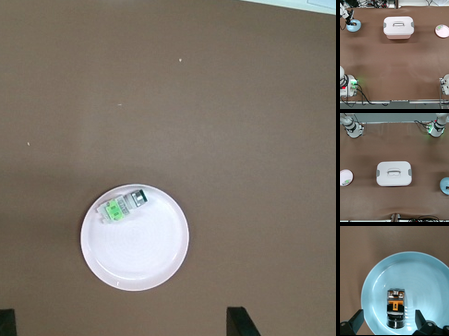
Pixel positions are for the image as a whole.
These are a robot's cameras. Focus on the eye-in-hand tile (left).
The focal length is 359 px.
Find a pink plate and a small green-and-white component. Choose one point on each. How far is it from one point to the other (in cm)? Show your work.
Pink plate: at (144, 252), depth: about 62.7 cm
Small green-and-white component: at (122, 206), depth: about 59.1 cm
Difference in the image plane: about 9.1 cm
Depth difference = 62.7 - 59.1 = 3.6 cm
Distance = sqrt(difference in the image plane^2 + depth difference^2) = sqrt(9.1^2 + 3.6^2) = 9.8 cm
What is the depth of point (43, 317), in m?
0.623
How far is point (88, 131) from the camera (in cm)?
60.6
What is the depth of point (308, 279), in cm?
65.7
